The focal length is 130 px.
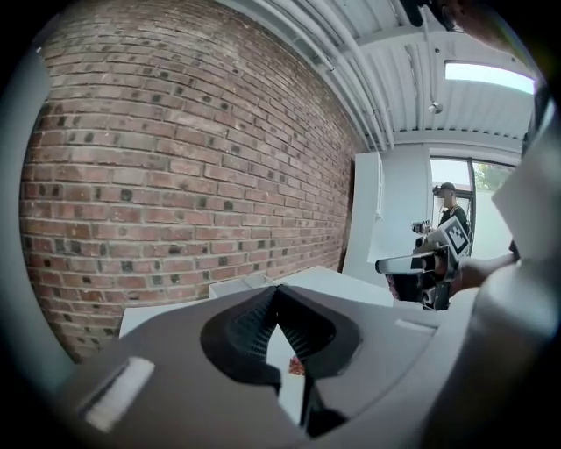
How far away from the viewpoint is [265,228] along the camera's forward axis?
0.66 m

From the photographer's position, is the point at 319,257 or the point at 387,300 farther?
the point at 319,257

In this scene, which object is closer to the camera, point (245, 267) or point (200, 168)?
point (200, 168)

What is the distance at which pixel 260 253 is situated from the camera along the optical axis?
655 millimetres

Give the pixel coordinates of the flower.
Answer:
(297, 365)

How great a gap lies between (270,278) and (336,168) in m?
1.08

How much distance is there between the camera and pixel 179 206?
0.39 meters

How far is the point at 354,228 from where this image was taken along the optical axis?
1.30 metres

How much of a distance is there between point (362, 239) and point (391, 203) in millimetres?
1420

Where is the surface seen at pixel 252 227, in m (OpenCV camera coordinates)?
(-0.120, 0.021, 0.603)

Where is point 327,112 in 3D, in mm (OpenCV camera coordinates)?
(448, -1002, 953)

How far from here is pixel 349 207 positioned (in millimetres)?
1442

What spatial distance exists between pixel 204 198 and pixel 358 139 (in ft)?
7.29

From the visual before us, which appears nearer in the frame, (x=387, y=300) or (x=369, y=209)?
(x=387, y=300)

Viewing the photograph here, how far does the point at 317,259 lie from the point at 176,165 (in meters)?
1.10

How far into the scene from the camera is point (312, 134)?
2.720 ft

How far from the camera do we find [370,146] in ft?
6.72

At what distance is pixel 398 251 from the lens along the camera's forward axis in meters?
1.79
